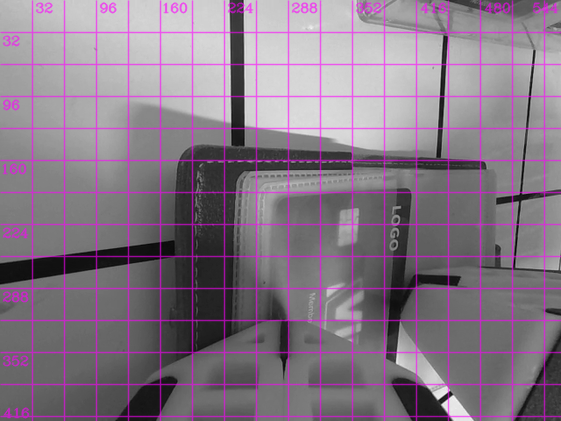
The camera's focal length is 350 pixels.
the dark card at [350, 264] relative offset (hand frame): right: 0.8 inches / up: 0.5 inches / forward: 0.7 inches
